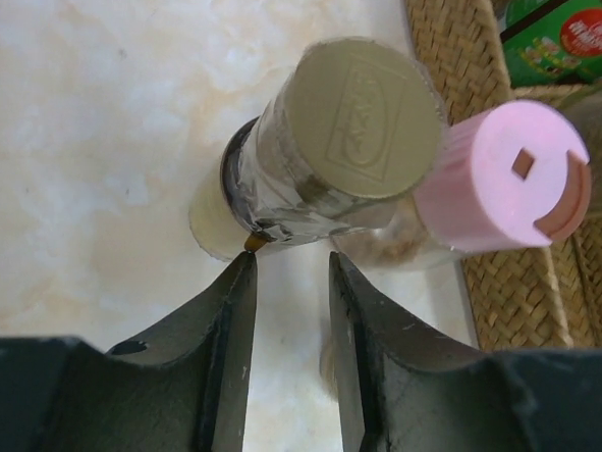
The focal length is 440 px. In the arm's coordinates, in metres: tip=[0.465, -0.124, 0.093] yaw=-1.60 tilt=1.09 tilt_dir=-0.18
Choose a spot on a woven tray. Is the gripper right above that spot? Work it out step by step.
Woven tray: pixel (591, 293)
Going straight down, the gripper lands at: (252, 274)
Error right in the picture ≈ 0.201 m
Error up in the picture ≈ -0.009 m
Picture right, in the arm's axes = (cos(yaw), sin(yaw)) = (cos(-1.60), sin(-1.60)) = (-0.029, -1.000)
Picture up, in the arm's axes = (-sin(yaw), cos(yaw)) = (1.000, -0.029)
Move = error right × picture right + error up × picture up = 0.201 × (-0.029, -1.000) + (-0.009) × (1.000, -0.029) = (-0.015, -0.201) m
Goal = tip + move = (0.465, -0.124) + (-0.015, -0.201) = (0.450, -0.325) m
Distance to move = √((-0.015)² + (-0.201)²) = 0.202 m
Lined up (within 0.02 m)? 0.202 ≥ 0.02, so no
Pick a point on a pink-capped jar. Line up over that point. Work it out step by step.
Pink-capped jar: pixel (501, 199)
Going straight down, the gripper lands at: (252, 274)
Error right in the picture ≈ 0.056 m
Error up in the picture ≈ 0.018 m
Picture right, in the arm's axes = (cos(yaw), sin(yaw)) = (cos(-1.60), sin(-1.60)) = (-0.029, -1.000)
Picture up, in the arm's axes = (-sin(yaw), cos(yaw)) = (1.000, -0.029)
Move = error right × picture right + error up × picture up = 0.056 × (-0.029, -1.000) + 0.018 × (1.000, -0.029) = (0.016, -0.057) m
Goal = tip + move = (0.465, -0.124) + (0.016, -0.057) = (0.481, -0.181) m
Distance to move = √(0.016² + (-0.057)²) = 0.059 m
Lined up already (within 0.02 m)? 0.059 ≥ 0.02, so no
